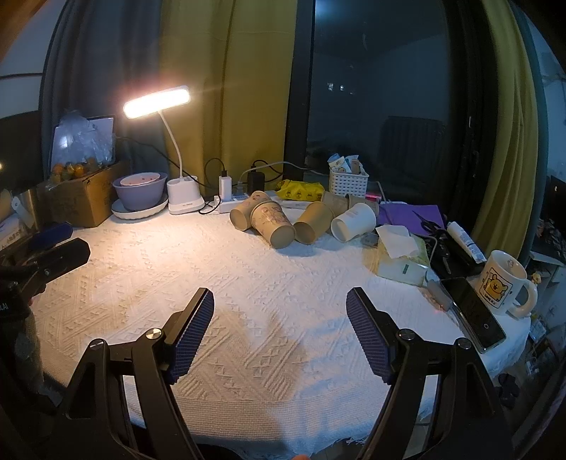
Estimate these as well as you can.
The lit desk lamp seen at (x=156, y=102) appears at a camera distance of 34.6 cm.
Measured from the camera, the farther of the tissue box seen at (x=402, y=260) and the plate seen at (x=139, y=214) is the plate.
Of the white cup seen at (x=353, y=219) and the surface at (x=341, y=339), the shallower in depth is the surface at (x=341, y=339).
From where the picture was taken, the patterned tan cup seen at (x=273, y=224) is about 39.8 cm away.
The image puts the surface at (x=140, y=332) at a depth of 21.2 cm.
From the viewpoint of this photo, the surface at (x=130, y=161) is 53.2 cm away.
The depth offset of the surface at (x=327, y=271) relative to the surface at (x=196, y=398) is 19.5 cm.
